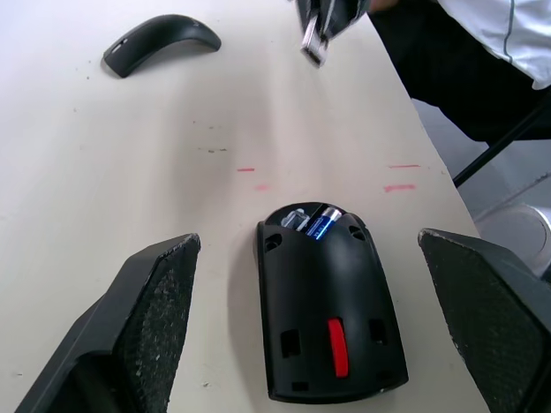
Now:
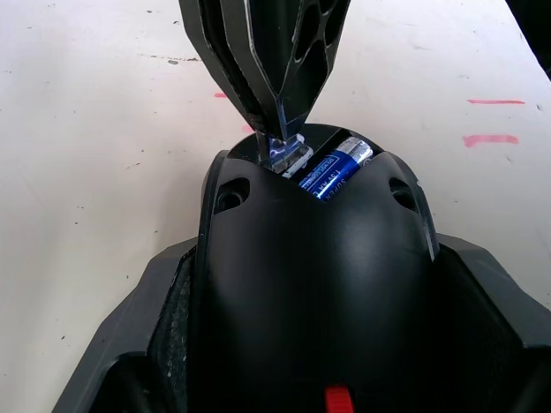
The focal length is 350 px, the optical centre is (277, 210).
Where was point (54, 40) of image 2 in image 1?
[138, 142]
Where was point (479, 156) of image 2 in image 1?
[392, 197]
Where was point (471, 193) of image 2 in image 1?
[387, 217]
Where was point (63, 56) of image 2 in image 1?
[145, 151]
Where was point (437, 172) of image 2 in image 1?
[367, 207]
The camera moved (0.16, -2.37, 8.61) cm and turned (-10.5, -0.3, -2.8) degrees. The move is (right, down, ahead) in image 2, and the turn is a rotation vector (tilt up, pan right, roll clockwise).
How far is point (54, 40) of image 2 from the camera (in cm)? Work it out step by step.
Match in image 1: (138, 142)
Lens distortion: small
Corrected for the turn = (138, 142) rotated by (10.5, 0.3, 2.8) degrees = (138, 65)
Parallax in x = 138 - 54 = 84 px
Pixels from centre = 138 - 277 = -139 px
Depth = (focal length × move right - pixels from centre × move ahead) / parallax = (350 × 0.16 - (-139) × 8.61) / 84 = (56 - (-1196.79)) / 84 = 1252.79 / 84 = 14.9 cm
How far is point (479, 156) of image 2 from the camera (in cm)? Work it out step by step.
Match in image 1: (392, 197)
Lens distortion: small
Corrected for the turn = (392, 197) rotated by (10.5, 0.3, 2.8) degrees = (399, 137)
Parallax in x = 399 - 479 = -80 px
Pixels from centre = 399 - 277 = 122 px
Depth = (focal length × move right - pixels from centre × move ahead) / parallax = (350 × 0.16 - 122 × 8.61) / (-80) = (56 - 1050.42) / (-80) = -994.42 / (-80) = 12.4 cm
